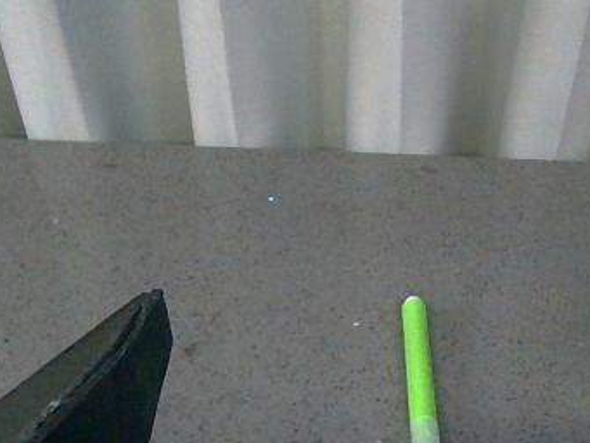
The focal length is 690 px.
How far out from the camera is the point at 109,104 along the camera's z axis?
2.248 feet

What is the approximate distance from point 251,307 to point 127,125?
0.31 m

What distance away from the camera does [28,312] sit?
0.49 m

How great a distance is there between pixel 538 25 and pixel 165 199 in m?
0.35

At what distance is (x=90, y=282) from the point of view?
512mm

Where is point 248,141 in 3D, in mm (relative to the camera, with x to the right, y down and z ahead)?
(-43, -77, 660)

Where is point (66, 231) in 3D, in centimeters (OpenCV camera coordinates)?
(-17.6, 0.6, 56.3)

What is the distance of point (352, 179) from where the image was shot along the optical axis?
61.6 centimetres

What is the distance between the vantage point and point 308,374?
0.43m

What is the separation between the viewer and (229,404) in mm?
417

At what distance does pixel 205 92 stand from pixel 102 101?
0.11 m

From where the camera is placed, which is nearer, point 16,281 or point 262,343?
point 262,343

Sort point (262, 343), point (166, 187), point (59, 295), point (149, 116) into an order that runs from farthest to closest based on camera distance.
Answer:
point (149, 116) > point (166, 187) > point (59, 295) > point (262, 343)

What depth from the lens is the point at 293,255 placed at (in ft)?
1.73

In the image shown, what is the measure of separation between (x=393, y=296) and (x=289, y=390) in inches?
4.21

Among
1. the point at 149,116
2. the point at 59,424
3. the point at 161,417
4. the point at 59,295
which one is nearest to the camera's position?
the point at 59,424

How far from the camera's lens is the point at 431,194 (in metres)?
0.59

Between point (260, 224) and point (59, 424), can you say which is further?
point (260, 224)

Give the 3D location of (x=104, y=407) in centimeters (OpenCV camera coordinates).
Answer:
(-2.2, 2.2, 8.5)

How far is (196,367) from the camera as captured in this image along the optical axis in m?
0.44

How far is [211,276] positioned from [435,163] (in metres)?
0.24

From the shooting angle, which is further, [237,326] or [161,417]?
[237,326]

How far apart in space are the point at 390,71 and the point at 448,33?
6.2 cm
